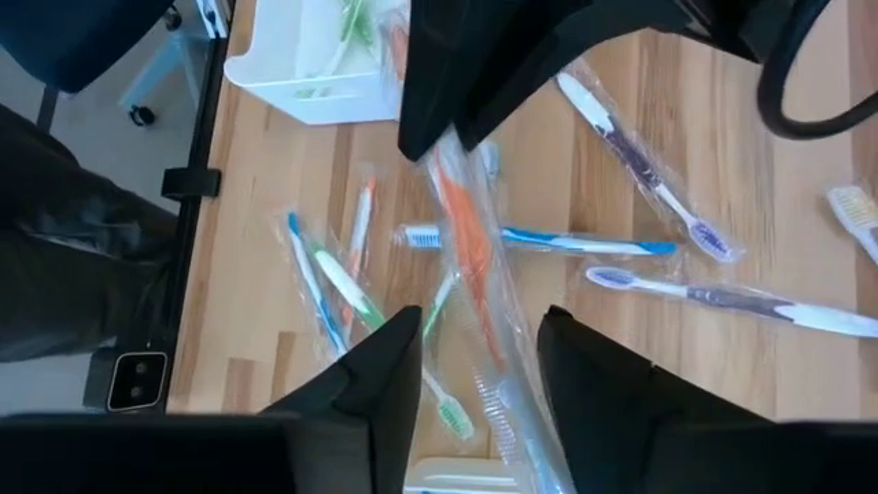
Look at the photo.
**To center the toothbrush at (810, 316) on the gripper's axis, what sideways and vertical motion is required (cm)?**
Right by 21.9 cm, down by 7.9 cm

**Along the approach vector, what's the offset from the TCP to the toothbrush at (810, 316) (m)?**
Approximately 0.146 m

